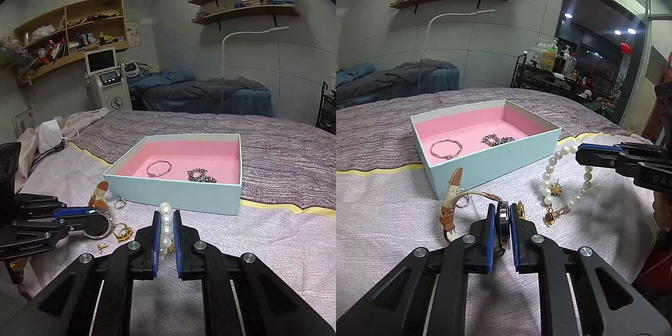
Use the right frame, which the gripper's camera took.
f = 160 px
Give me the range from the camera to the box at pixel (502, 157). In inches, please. Around 7.3 in.
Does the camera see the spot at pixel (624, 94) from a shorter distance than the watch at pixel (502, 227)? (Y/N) N
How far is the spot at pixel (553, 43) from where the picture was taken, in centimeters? Looks like 81.5 cm.
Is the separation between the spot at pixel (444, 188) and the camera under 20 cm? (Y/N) Y
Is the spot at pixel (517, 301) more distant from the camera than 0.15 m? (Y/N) N
